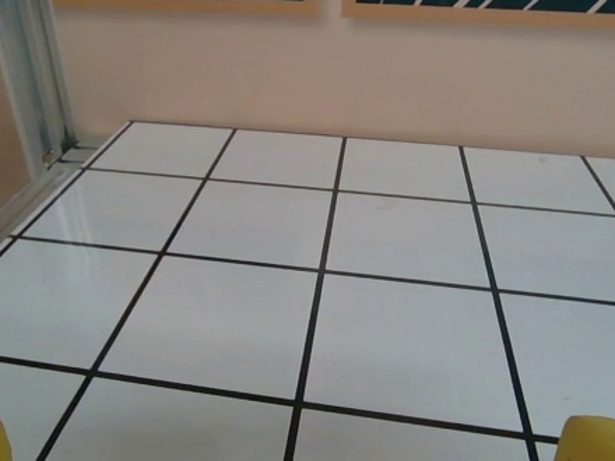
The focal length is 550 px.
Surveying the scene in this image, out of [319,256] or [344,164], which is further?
[344,164]

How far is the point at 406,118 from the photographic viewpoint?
1.601 feet

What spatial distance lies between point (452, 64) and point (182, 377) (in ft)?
1.111

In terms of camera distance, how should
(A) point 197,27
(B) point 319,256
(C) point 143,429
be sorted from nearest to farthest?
(C) point 143,429 → (B) point 319,256 → (A) point 197,27

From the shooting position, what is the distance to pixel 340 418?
0.796ft

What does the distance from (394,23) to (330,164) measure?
0.123 meters

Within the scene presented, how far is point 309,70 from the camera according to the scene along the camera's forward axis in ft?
1.560

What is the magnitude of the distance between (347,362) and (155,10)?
0.348 metres

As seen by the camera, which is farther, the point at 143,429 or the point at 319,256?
the point at 319,256

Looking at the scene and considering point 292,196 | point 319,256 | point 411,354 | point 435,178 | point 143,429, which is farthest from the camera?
point 435,178

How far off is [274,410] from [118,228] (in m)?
0.182

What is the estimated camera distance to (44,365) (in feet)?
0.853

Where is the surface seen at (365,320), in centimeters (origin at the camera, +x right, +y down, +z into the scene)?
(3.1, 4.8, 29.7)

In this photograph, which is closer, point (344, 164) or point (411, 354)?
point (411, 354)

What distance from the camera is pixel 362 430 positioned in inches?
9.35

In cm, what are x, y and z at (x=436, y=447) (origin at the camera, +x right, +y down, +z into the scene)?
(5.4, 9.1, 23.2)

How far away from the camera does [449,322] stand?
298 millimetres

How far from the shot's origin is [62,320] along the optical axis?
0.938 ft

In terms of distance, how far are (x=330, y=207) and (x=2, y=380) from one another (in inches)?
9.18

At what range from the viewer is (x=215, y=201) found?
0.395 metres

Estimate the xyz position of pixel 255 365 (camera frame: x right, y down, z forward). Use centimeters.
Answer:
(-2.6, 6.6, 26.7)

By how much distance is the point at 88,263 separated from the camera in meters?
0.328

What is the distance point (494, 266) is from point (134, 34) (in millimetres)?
352
